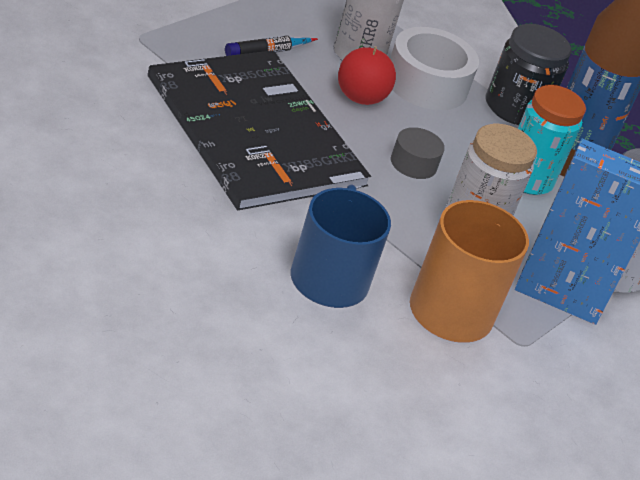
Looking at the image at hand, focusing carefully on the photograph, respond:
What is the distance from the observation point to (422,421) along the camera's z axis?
1.203 metres

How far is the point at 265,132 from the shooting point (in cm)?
144.3

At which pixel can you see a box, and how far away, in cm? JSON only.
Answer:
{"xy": [586, 234], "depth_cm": 129.2}

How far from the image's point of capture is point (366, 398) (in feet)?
3.964

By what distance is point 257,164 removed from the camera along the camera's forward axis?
4.587 ft

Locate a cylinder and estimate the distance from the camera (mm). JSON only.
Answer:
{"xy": [417, 153], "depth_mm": 1450}

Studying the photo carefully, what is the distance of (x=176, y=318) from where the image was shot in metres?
1.229

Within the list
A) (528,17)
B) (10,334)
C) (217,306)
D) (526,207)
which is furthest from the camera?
(528,17)

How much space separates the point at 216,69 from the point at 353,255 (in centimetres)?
37.2

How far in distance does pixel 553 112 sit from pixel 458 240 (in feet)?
0.681

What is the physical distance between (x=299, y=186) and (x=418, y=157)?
147 mm

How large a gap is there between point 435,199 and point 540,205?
0.415 ft

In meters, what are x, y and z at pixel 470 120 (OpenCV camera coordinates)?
(0.180, -0.143, 1.575)

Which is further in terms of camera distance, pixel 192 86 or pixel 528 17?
pixel 528 17

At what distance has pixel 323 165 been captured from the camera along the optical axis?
1422 mm

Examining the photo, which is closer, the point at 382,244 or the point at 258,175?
the point at 382,244

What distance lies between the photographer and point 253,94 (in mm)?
1490

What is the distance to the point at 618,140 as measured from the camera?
2967 mm

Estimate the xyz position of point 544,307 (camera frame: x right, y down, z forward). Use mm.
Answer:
(231, 69, 1354)
